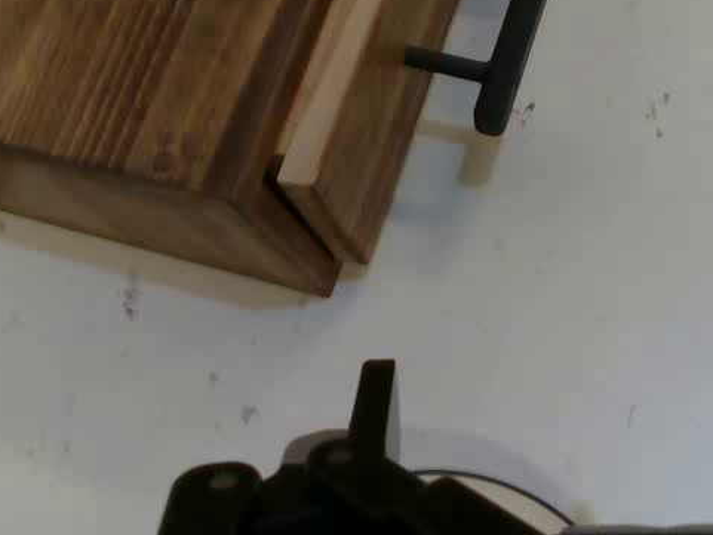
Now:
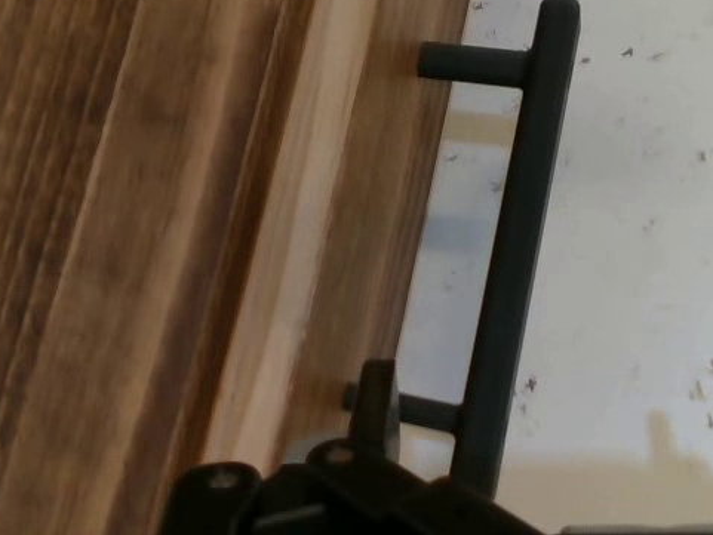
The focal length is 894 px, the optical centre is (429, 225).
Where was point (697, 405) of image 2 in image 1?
[651, 122]
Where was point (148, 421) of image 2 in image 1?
out of view
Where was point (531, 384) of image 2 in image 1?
[531, 106]
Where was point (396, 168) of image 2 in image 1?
out of view
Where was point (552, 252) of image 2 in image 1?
[555, 20]
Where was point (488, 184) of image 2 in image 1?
out of view
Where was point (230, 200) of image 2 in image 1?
out of view
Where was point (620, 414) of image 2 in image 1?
[594, 127]
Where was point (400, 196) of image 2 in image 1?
out of view
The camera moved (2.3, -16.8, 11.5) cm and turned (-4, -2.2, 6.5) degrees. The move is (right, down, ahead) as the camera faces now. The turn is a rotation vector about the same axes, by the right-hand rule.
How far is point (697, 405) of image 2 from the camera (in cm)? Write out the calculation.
Match in image 1: (651, 122)
Lens distortion: small
With the camera's turn undone = (651, 122) rotated by (4, 2.2, -6.5) degrees = (674, 30)
Disparity in y = 30 − 405 = -375 px
Pixels from centre = 30 − 225 = -195 px
Depth = (focal length × move down − pixels from centre × move ahead) / disparity = (894 × (-16.8) − (-195) × 11.5) / (-375) = (-15019.2 − (-2242.5)) / (-375) = -12776.7 / (-375) = 34.1 cm
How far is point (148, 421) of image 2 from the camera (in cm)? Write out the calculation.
Match in image 1: out of view, so can't triangulate
Depth by eye ≈ 24.8 cm
